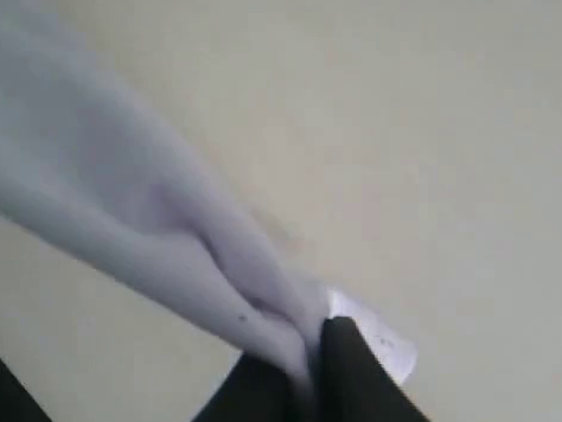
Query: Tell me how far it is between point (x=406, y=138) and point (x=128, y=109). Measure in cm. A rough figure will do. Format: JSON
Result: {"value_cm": 17}
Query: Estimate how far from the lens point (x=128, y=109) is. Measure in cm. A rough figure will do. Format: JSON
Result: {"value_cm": 36}
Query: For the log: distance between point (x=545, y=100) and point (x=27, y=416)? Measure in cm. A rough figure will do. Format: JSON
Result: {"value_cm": 37}
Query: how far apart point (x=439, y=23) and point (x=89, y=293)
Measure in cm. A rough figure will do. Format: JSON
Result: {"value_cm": 28}
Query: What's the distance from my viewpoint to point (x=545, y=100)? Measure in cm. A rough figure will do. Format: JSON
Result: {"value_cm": 37}
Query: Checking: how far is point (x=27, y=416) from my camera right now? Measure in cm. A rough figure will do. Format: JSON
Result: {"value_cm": 35}
